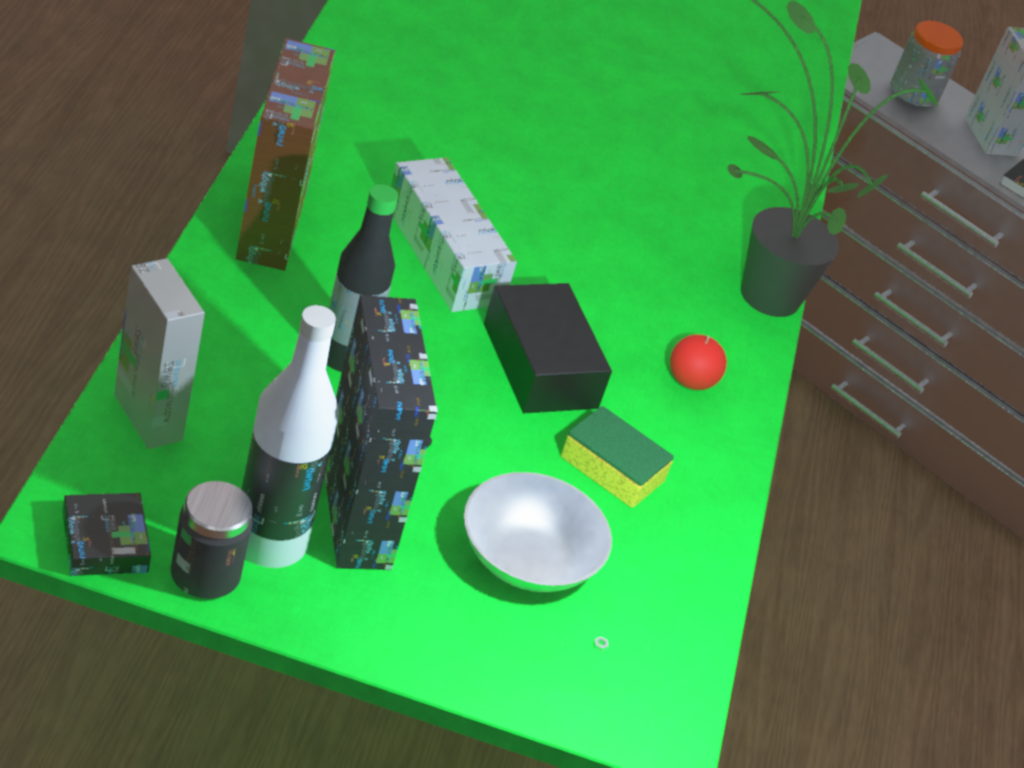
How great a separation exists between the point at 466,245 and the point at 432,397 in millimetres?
472

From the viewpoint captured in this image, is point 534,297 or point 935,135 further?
point 935,135

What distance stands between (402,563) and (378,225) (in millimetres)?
355

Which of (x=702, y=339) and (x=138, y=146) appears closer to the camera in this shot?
(x=702, y=339)

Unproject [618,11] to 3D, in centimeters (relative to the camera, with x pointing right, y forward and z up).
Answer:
(15.6, 286.7, 54.7)

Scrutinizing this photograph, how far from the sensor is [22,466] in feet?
9.616

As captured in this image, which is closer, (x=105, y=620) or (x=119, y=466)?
(x=119, y=466)

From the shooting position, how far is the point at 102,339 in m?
3.170

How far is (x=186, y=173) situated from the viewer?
11.592 ft

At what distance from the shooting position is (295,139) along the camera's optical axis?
2.142m

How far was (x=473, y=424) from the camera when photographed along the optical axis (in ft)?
7.059

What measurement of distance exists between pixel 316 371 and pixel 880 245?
169.7 cm

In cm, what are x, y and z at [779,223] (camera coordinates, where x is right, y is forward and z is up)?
(32.8, 239.2, 19.7)

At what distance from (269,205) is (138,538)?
48.2 centimetres

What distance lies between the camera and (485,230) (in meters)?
2.297

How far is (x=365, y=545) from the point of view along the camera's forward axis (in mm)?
1934

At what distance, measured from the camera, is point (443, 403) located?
85.24 inches

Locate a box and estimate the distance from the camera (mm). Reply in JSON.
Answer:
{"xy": [284, 153], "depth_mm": 2156}
